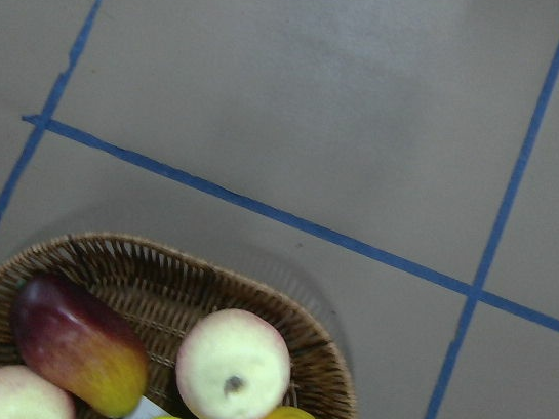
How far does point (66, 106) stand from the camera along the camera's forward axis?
40.5 cm

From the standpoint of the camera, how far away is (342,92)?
1.369ft

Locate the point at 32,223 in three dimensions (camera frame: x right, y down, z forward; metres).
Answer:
(-0.204, 0.012, 0.397)

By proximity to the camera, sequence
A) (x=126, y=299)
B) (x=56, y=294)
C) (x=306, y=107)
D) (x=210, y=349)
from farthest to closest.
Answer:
(x=306, y=107)
(x=126, y=299)
(x=56, y=294)
(x=210, y=349)

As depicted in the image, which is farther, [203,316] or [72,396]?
[203,316]

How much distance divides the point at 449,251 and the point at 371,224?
0.238 feet

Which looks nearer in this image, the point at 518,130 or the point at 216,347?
the point at 216,347

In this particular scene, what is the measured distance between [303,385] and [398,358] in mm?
86

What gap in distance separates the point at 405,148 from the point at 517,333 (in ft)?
0.620

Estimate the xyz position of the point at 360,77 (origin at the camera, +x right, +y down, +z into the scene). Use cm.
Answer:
(7.2, -11.8, 41.9)

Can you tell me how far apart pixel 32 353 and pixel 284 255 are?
19.9 cm

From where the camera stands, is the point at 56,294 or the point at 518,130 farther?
the point at 518,130

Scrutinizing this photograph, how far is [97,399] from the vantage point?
337 mm

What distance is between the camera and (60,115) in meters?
0.404

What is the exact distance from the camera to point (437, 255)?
0.412 meters

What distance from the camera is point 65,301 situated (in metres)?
0.341

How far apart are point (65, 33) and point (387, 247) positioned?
1.097 feet

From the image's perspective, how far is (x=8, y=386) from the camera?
1.052 feet

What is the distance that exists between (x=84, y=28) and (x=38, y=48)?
4.3 cm

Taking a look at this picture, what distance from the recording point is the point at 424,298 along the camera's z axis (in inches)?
16.12

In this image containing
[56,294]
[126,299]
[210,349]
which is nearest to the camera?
[210,349]

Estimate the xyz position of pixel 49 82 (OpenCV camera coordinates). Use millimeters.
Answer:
(-196, -109, 406)

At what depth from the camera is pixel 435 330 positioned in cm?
40.8
